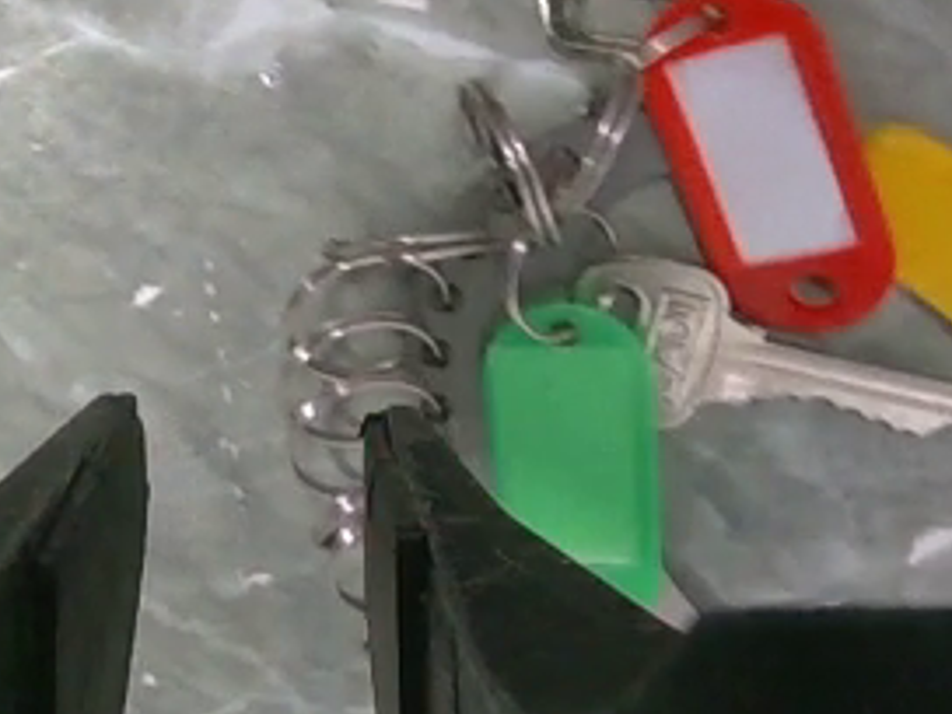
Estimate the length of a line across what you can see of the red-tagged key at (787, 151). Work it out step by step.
Actual size ≈ 2.2 cm
Edges: (677, 192), (855, 127)
Size in the image = √((855 - 677)² + (192 - 127)²) = 189 px
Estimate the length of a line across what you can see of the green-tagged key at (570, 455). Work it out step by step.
Actual size ≈ 2.2 cm
Edges: (490, 458), (654, 452)
Size in the image = √((654 - 490)² + (458 - 452)²) = 164 px
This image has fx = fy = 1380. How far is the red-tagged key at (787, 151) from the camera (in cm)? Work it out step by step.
Distance = focal length × actual size / size in the image = 1380 × 2.2 / 189 = 16.1 cm
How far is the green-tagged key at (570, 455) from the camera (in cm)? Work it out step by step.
Distance = focal length × actual size / size in the image = 1380 × 2.2 / 164 = 18.5 cm
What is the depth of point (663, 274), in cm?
17.9
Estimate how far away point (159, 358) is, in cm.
19.7
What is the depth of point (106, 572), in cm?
14.2
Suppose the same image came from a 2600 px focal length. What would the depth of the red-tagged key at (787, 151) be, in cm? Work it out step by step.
Distance = focal length × actual size / size in the image = 2600 × 2.2 / 189 = 30.3 cm
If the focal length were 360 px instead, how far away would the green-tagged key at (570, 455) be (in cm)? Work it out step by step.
Distance = focal length × actual size / size in the image = 360 × 2.2 / 164 = 4.8 cm
